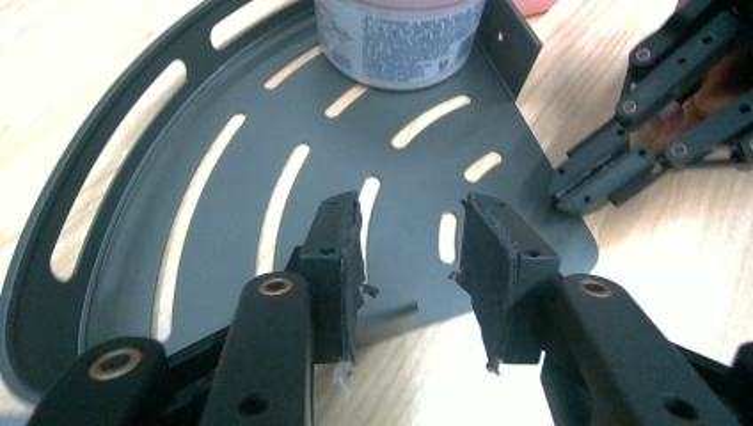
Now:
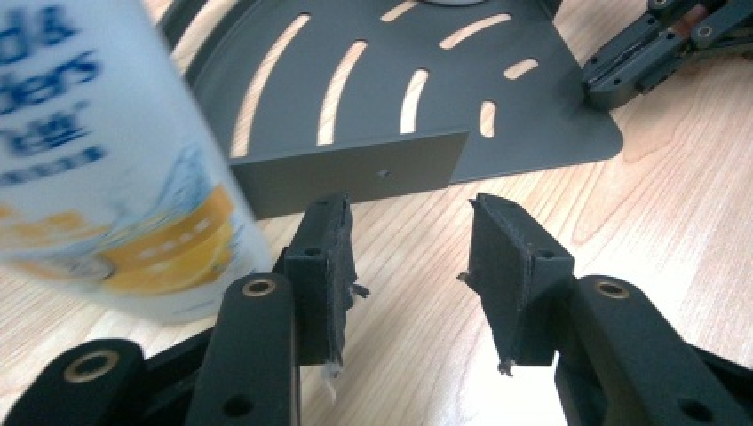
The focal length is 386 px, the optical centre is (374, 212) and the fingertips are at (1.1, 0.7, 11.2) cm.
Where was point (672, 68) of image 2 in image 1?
[645, 182]
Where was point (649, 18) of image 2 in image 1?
[618, 129]
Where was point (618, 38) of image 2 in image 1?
[586, 146]
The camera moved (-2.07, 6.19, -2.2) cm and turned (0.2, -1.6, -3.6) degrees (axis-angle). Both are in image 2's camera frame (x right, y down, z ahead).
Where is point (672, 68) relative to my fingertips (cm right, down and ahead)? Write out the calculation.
In image 1: (645, 182)
Lens distortion: small
Corrected for the turn = (645, 182) rotated by (-0.2, 1.6, 3.6) degrees = (663, 201)
Disparity in y = 201 - 68 = 133 px
Pixels from centre = 201 - 212 = -11 px
Depth = (focal length * move down - pixels from centre * move ahead) / disparity = (386 * 6.19 - (-11) * (-2.2)) / 133 = (2389.34 - 24.2) / 133 = 2365.14 / 133 = 17.8 cm
Right of the camera ~ 13.9 cm
Down from the camera ~ -6.7 cm
Offset = (right, down, depth) - fingertips = (13.9, -6.7, 17.8) - (1.1, 0.7, 11.2) = (12.8, -7.4, 6.6) cm
Is that point where the fingertips would close? no
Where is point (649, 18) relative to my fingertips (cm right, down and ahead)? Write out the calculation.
In image 1: (618, 129)
Lens distortion: small
Corrected for the turn = (618, 129) rotated by (-0.2, 1.6, 3.6) degrees = (638, 145)
Disparity in y = 145 - 18 = 127 px
Pixels from centre = 145 - 212 = -67 px
Depth = (focal length * move down - pixels from centre * move ahead) / disparity = (386 * 6.19 - (-67) * (-2.2)) / 127 = (2389.34 - 147.4) / 127 = 2241.94 / 127 = 17.7 cm
Right of the camera ~ 12.8 cm
Down from the camera ~ -9.1 cm
Offset = (right, down, depth) - fingertips = (12.8, -9.1, 17.7) - (1.1, 0.7, 11.2) = (11.7, -9.8, 6.5) cm
Is that point where the fingertips would close? no
